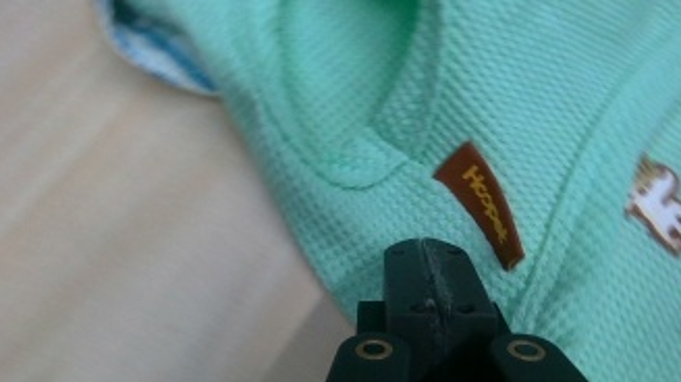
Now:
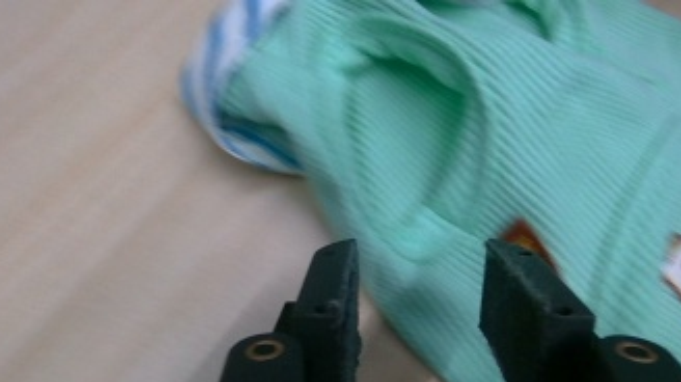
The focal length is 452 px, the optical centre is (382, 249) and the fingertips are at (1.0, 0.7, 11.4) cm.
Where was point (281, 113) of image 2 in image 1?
[189, 14]
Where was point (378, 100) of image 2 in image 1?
[319, 3]
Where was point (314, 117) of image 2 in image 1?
[231, 21]
